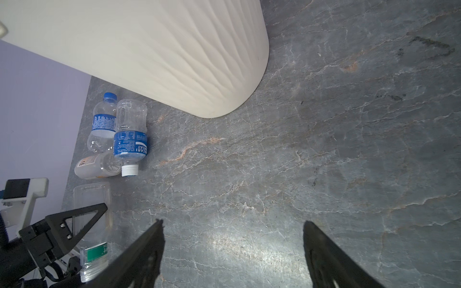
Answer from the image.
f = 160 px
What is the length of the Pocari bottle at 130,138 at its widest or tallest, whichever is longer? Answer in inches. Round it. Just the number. 6
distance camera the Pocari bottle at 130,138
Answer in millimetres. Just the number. 346
